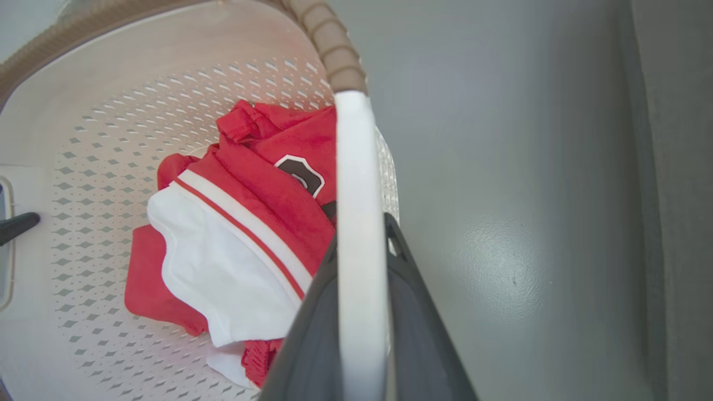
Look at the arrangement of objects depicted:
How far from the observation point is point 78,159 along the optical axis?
20.1cm

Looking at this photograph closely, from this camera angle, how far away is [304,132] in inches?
6.71

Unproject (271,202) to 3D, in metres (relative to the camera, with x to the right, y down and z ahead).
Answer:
(-0.052, 0.002, 0.165)

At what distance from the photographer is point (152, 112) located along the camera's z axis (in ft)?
0.672

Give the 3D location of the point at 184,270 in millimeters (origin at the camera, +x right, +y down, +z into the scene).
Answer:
(-113, 47, 175)

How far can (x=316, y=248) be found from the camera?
159mm

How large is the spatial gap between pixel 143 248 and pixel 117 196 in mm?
57

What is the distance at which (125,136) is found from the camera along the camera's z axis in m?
0.215

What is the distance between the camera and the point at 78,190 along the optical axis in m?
0.209

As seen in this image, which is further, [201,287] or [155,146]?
[155,146]

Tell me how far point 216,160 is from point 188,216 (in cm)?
3.9

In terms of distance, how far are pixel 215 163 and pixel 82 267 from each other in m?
0.160

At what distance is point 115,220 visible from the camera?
23.1cm

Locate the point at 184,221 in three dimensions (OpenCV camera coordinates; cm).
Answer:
(-11.1, 1.5, 17.2)

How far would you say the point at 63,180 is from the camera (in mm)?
199

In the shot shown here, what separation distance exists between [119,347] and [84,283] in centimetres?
6.1

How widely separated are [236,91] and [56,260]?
0.637 feet

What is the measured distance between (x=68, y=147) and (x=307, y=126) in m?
0.185

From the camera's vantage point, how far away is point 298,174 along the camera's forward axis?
0.173 m

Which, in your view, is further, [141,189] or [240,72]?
[141,189]
